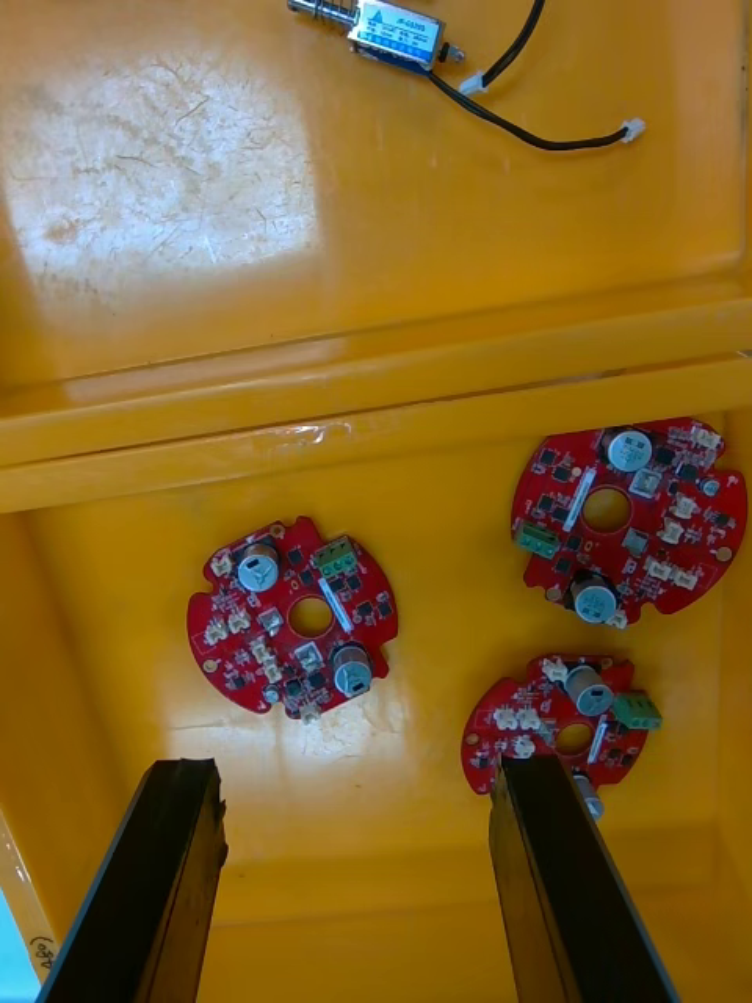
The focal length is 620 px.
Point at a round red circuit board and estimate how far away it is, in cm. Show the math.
Pixel: (513, 718)
Opposite edges: (465, 727), (616, 719)
Apparent size = sqrt((616 - 465)^2 + (727 - 719)^2) = 151 px
True size: about 7.2 cm
Distance = focal length * true size / apparent size = 620 * 7.2 / 151 = 29.6 cm
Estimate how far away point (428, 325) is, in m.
0.233
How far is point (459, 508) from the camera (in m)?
0.261
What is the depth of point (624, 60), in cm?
21.0
